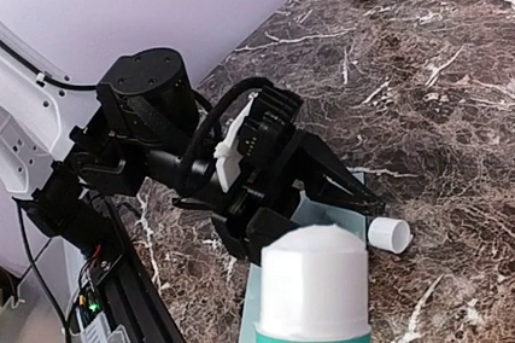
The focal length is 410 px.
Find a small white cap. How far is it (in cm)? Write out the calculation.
Position in the image: (388, 234)
Opposite edges: (369, 228), (412, 240)
Size in the image = sqrt((412 - 369)^2 + (240 - 228)^2) = 45 px
Physical size ≈ 3.3 cm
Distance from the camera = focal length * physical size / size in the image = 410 * 3.3 / 45 = 30.1 cm
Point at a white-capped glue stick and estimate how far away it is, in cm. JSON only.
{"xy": [314, 333], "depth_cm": 7.1}
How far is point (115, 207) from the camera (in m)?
0.616
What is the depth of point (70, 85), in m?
0.317
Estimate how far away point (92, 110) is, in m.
0.326
